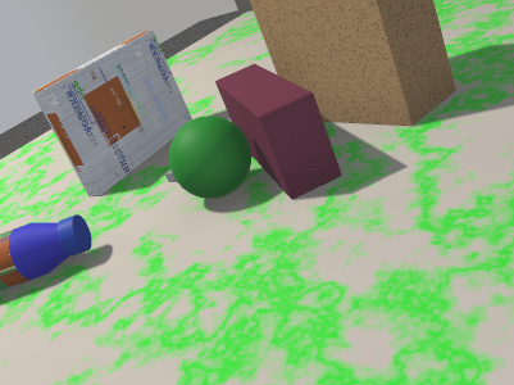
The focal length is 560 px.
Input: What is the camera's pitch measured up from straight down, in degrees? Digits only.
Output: 65
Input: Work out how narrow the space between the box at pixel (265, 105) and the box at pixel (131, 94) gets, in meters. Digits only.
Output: 0.125
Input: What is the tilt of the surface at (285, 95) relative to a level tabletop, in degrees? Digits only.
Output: 0
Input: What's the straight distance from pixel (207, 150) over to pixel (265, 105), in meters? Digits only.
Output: 0.058
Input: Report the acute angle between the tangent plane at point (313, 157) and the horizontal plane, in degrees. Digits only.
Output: 90
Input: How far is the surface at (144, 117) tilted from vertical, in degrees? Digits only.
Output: 0
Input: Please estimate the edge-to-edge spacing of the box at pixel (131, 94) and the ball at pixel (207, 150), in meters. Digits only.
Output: 0.134
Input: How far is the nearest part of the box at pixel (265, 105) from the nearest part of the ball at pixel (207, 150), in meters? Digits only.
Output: 0.005
